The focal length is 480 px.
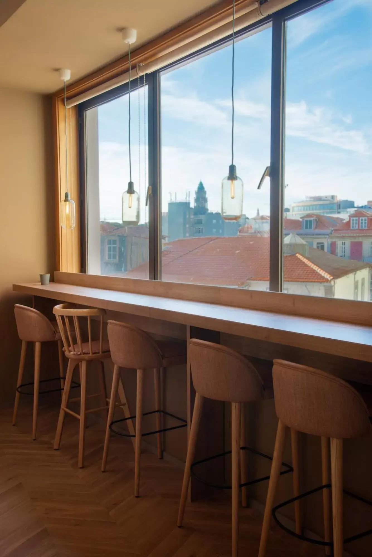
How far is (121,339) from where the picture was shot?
104 inches

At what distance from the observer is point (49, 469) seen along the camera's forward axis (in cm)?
300

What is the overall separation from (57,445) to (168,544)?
1355mm

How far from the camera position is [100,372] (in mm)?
3465

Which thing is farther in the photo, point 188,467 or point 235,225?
point 235,225

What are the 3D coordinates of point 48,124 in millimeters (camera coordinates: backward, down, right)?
(-4500, -1439, -1292)

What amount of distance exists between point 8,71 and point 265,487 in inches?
140

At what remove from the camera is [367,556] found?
2.02 m

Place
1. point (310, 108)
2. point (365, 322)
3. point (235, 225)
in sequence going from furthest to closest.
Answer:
1. point (235, 225)
2. point (310, 108)
3. point (365, 322)

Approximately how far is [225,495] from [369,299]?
1.33m

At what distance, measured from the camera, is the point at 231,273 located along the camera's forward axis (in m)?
3.02

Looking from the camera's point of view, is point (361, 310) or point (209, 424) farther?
point (209, 424)

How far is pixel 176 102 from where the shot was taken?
3441 millimetres

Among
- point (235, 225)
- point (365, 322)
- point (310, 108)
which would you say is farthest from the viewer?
point (235, 225)

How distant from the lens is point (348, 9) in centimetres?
230

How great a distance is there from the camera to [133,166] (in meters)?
3.80

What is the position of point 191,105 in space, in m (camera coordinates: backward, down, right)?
(-3.30, -1.19, 0.04)

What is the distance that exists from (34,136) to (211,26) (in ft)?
7.19

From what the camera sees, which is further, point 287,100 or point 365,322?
point 287,100

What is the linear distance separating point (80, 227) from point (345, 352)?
11.1 ft

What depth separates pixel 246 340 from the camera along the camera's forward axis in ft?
8.33

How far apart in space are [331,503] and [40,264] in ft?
10.9

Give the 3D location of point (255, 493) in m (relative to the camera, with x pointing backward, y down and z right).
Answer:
(-2.51, 1.12, 0.37)
